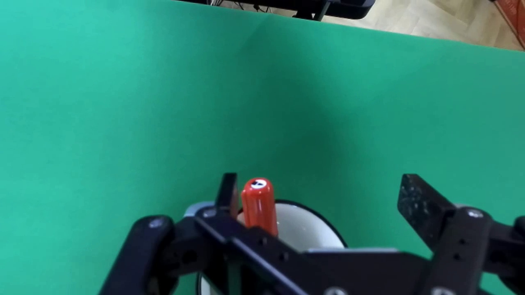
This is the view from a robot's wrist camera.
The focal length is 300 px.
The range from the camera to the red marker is 16.5 cm.
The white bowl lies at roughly 19.0 cm from the camera.
